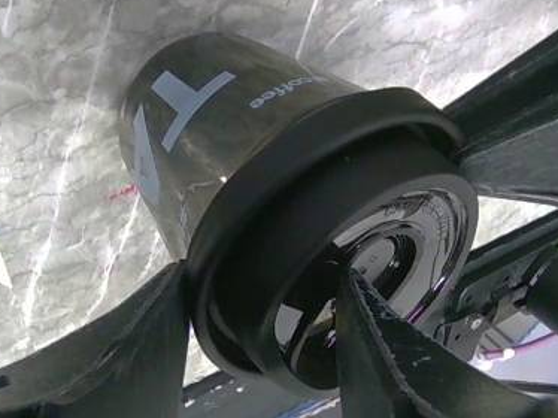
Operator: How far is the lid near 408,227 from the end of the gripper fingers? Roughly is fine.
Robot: 39 millimetres
